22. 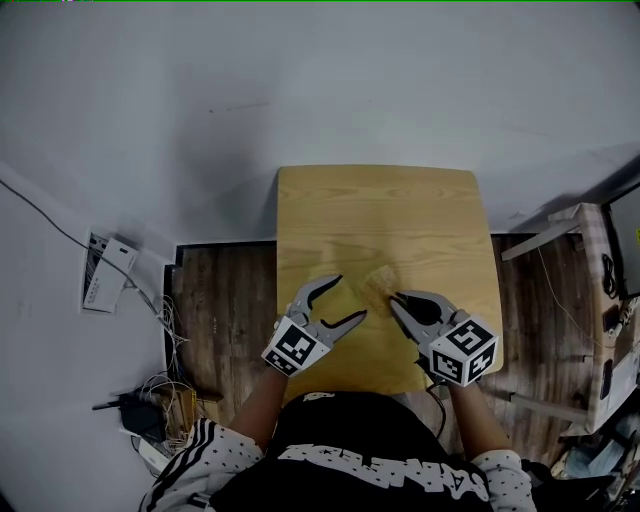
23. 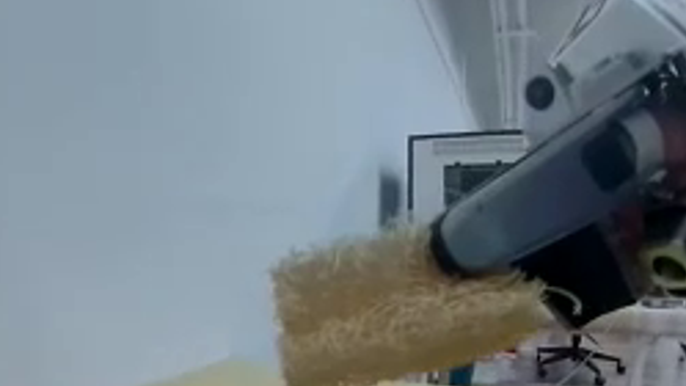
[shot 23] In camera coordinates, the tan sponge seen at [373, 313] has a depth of 0.134 meters.
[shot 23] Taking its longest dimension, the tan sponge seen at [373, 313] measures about 0.085 meters.
